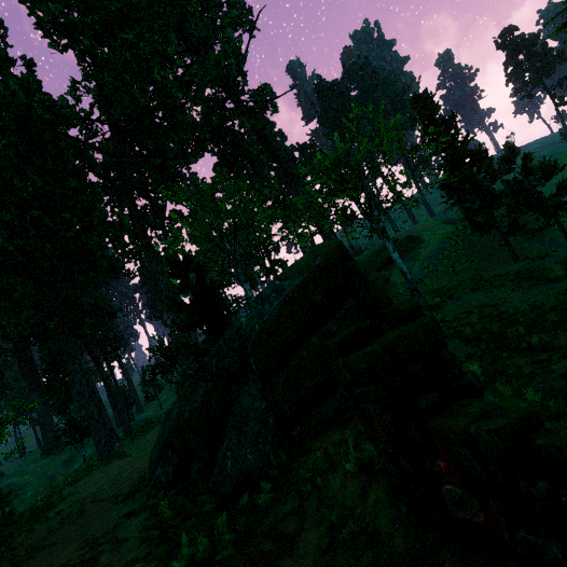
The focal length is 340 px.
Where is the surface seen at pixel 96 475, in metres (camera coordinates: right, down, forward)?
(-8.35, 8.59, 15.36)

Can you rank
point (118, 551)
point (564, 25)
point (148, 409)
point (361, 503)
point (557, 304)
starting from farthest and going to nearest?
point (148, 409)
point (564, 25)
point (557, 304)
point (118, 551)
point (361, 503)

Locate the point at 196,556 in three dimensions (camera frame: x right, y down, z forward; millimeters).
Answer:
(-1303, 4101, 5136)

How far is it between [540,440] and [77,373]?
23.5m

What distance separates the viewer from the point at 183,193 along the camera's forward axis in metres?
26.8

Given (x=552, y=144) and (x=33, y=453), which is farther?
(x=552, y=144)

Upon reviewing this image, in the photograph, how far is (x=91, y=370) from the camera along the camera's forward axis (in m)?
58.2

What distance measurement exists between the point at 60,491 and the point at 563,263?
2412 centimetres

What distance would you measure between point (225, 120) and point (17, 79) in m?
17.5

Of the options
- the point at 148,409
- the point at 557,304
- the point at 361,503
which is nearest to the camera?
the point at 361,503

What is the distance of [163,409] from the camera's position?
45377mm

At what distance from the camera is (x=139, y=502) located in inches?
358

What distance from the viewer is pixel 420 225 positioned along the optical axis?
49.5 m

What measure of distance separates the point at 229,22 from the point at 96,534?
139 ft

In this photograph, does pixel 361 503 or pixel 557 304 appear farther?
pixel 557 304

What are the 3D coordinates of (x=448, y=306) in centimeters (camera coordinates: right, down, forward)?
(632, 89, 1311)

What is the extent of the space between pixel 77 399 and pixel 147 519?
40624 mm

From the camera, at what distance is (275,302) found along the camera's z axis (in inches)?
347

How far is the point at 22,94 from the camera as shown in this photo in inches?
1000

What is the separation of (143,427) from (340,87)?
5796cm

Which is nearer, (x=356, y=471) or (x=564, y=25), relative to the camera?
(x=356, y=471)

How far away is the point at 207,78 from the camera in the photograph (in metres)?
27.7

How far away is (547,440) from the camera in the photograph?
2150mm
